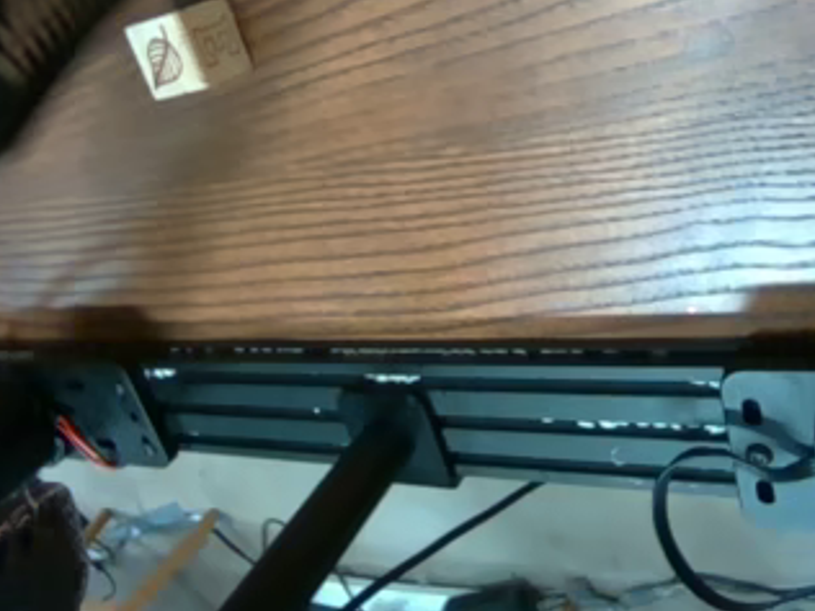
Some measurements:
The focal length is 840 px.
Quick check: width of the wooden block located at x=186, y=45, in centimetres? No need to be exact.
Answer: 4 cm
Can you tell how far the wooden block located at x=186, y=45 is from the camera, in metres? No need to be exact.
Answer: 0.32 m
